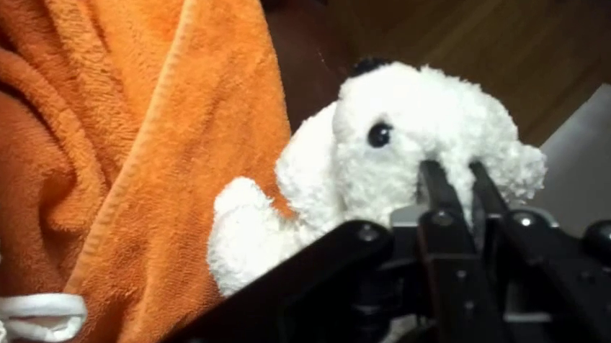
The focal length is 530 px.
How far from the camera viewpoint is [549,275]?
9.6cm

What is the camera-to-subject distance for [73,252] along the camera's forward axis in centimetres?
29.2

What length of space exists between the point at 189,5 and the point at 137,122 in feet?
0.236

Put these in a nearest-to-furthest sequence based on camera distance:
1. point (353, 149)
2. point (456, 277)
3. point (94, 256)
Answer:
point (456, 277), point (353, 149), point (94, 256)

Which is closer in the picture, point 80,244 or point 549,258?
point 549,258

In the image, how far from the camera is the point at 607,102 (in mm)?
1934

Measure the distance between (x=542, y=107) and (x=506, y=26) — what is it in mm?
411

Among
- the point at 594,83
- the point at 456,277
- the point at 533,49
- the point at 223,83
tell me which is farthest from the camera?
the point at 594,83

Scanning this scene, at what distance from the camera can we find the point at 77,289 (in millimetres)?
287

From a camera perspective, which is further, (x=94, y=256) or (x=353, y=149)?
(x=94, y=256)

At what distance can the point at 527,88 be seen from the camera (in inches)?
67.47

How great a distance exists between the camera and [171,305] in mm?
313

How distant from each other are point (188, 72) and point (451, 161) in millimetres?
178

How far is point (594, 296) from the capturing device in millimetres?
90

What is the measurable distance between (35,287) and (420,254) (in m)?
0.222

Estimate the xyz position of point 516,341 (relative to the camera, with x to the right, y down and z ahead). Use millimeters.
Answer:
(36, 29, 89)

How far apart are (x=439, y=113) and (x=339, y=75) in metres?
0.253

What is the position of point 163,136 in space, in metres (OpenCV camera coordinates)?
(-0.073, -0.018, 0.280)

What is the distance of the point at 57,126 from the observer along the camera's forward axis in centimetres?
26.6

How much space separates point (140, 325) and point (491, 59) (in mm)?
1480

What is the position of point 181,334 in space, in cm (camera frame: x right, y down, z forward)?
(-2.1, 2.8, 9.4)

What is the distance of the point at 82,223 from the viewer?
0.913 ft

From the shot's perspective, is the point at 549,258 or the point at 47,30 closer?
the point at 549,258
